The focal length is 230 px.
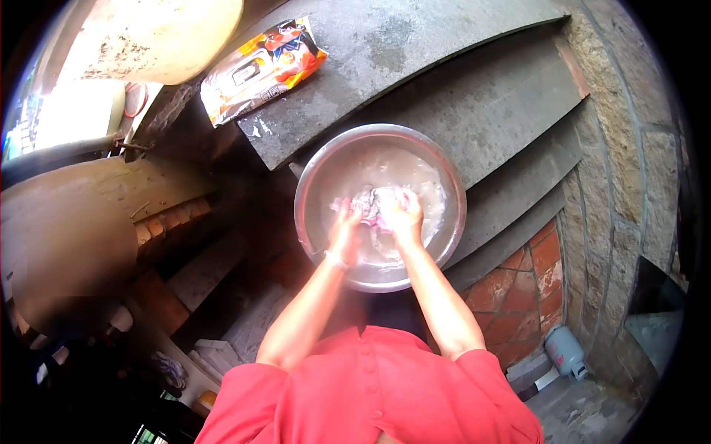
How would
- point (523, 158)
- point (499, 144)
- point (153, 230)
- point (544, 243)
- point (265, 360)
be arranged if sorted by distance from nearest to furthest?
point (265, 360)
point (153, 230)
point (499, 144)
point (523, 158)
point (544, 243)

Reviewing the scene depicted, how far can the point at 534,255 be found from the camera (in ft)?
3.578

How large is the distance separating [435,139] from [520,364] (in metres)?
2.124

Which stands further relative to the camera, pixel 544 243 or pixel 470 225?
pixel 544 243

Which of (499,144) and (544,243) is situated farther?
(544,243)

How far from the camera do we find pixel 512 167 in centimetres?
63.8

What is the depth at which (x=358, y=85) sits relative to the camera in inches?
13.88

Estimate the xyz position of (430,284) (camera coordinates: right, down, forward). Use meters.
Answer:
(0.144, 0.107, 0.361)

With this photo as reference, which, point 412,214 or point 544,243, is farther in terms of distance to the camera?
point 544,243

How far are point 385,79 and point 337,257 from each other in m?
0.334

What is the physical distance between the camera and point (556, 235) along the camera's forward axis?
104.3cm

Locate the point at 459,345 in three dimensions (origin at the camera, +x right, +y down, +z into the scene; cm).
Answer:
(18.8, 20.6, 30.4)

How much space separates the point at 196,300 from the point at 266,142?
0.696 m

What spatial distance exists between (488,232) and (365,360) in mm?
692

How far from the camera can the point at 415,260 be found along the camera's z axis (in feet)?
1.277

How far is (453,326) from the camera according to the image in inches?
12.54

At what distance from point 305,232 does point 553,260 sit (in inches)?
65.13

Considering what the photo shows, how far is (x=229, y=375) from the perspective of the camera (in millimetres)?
236

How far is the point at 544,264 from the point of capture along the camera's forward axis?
1.088 metres

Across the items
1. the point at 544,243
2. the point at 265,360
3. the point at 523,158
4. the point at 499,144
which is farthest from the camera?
the point at 544,243

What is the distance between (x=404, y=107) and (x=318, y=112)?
221 millimetres

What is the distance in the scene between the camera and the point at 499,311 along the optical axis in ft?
4.053

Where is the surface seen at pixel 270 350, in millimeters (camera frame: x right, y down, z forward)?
(-120, 202, 303)
